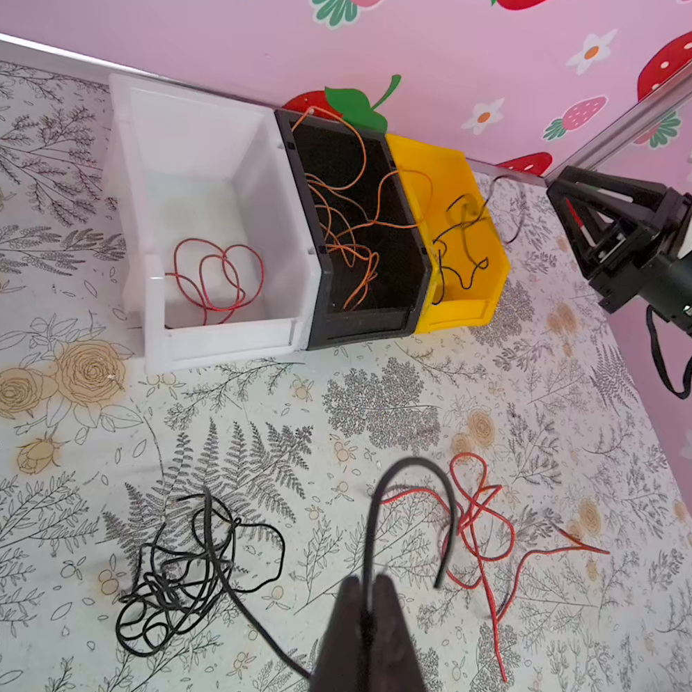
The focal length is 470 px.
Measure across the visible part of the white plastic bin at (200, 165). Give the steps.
Real span: about 18.5 cm
Edges: (193, 90), (233, 360)
Span in the image = sqrt((233 - 193)^2 + (360 - 90)^2) = 273 px
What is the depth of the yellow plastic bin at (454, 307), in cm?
49.1
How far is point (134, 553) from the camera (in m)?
0.288
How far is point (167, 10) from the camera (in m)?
0.402
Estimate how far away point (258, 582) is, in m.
0.322
